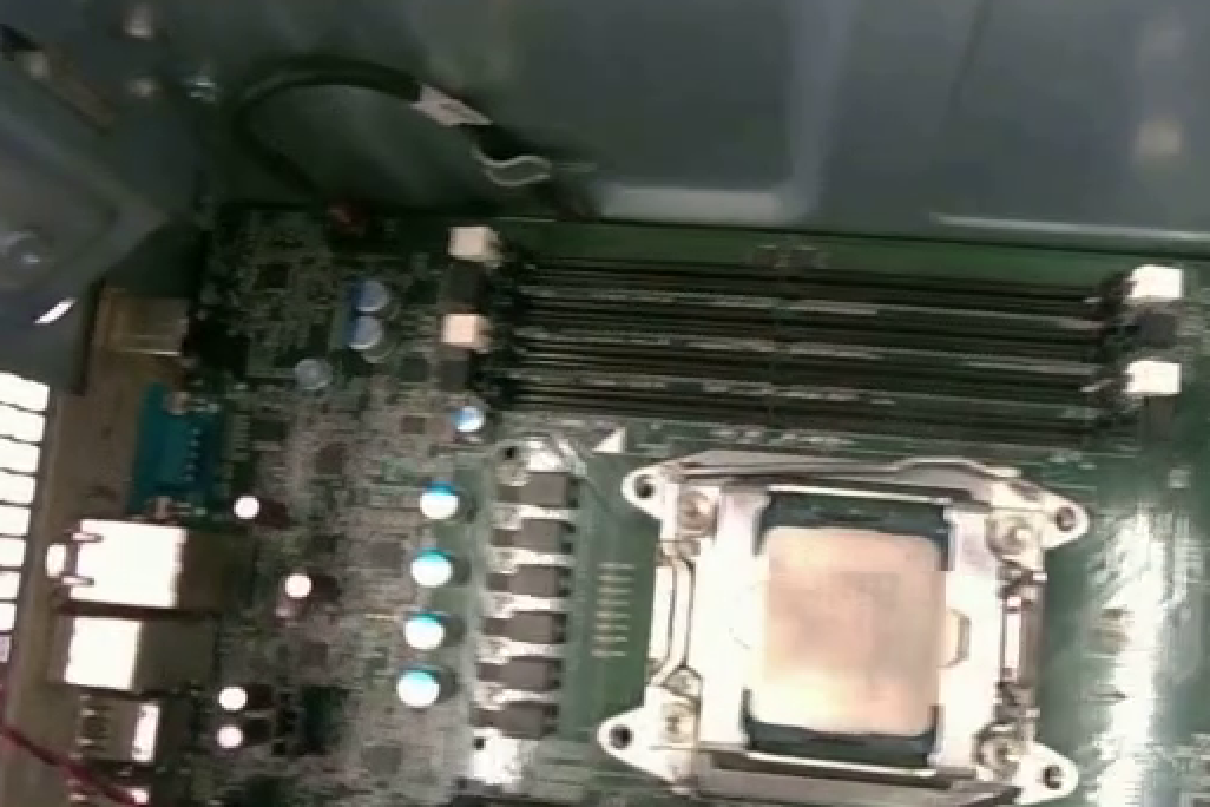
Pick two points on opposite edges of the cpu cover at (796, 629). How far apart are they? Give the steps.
Real size ~ 8.3 cm
Edges: (652, 623), (1036, 640)
Size in the image = sqrt((1036 - 652)**2 + (640 - 623)**2) = 384 px
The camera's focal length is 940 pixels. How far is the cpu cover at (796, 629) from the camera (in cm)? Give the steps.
Distance = focal length * real size / size in the image = 940 * 8.3 / 384 = 20.3 cm
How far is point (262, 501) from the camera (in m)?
0.209
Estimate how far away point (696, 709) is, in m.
0.203
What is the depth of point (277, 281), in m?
0.224
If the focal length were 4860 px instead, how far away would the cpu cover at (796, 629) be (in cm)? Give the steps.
Distance = focal length * real size / size in the image = 4860 * 8.3 / 384 = 105.0 cm
